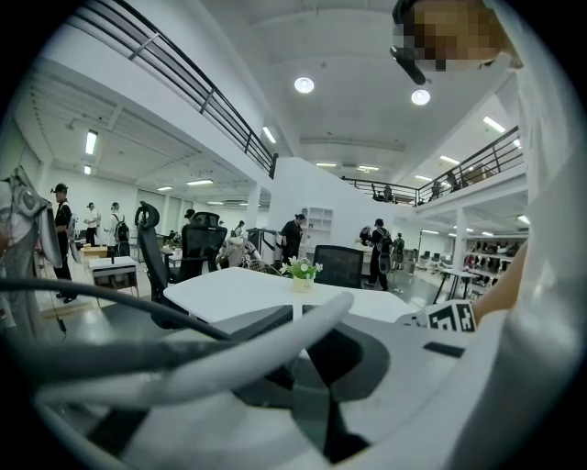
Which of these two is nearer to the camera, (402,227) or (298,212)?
(298,212)

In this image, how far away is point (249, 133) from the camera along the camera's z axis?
3.114 meters

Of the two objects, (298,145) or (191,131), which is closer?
(191,131)

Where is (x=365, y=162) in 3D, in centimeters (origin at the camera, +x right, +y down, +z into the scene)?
(390.2, -399.3, 661.1)

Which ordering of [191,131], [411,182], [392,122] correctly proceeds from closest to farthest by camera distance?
1. [191,131]
2. [392,122]
3. [411,182]

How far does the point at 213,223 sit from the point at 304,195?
130.30 inches

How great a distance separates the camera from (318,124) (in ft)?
16.283

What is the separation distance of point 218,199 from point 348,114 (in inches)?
247.73

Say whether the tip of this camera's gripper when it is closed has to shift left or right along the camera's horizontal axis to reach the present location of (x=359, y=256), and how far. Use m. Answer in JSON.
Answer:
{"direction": "right", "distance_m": 0.616}

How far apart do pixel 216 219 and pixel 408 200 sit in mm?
6801

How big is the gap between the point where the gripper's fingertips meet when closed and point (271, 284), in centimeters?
74.6

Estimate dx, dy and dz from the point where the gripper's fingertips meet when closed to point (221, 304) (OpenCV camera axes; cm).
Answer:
(-30.9, 23.2, 38.8)

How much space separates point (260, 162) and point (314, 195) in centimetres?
197.6

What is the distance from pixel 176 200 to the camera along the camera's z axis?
4.866m

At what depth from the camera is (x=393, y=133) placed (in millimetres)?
4203

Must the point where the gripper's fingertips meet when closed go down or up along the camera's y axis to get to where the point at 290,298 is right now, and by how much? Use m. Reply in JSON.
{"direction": "down", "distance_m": 0.259}

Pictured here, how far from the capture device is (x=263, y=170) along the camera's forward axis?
13.241ft

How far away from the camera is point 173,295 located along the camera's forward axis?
0.463m

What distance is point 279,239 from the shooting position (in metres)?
3.747

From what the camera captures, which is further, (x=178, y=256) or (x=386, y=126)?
(x=386, y=126)

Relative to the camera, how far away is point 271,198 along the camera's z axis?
4386 mm

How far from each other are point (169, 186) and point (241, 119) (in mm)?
4161

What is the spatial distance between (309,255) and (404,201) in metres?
4.852

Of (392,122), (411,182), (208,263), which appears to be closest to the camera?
(208,263)

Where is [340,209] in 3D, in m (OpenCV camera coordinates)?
(1.385, -0.771, 3.988)

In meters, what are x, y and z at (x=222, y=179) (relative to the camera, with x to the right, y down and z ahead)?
(-2.388, -1.858, 4.100)

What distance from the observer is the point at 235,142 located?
107.23 inches
